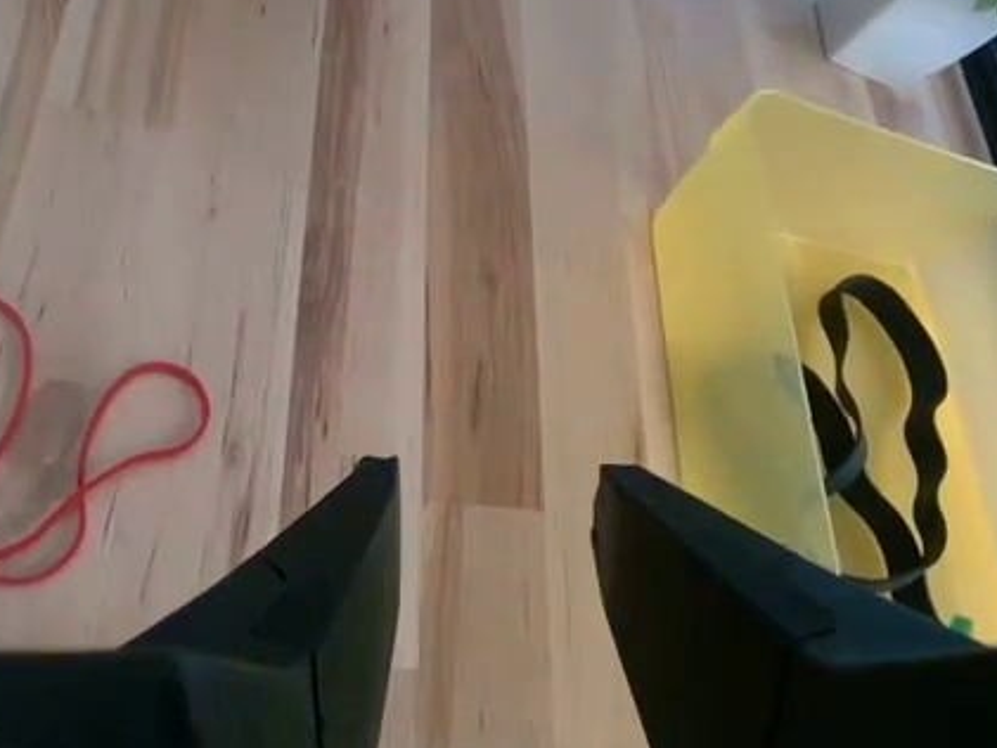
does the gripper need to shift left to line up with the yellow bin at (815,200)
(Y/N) N.
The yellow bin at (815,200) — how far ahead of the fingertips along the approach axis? ~23.7 cm.
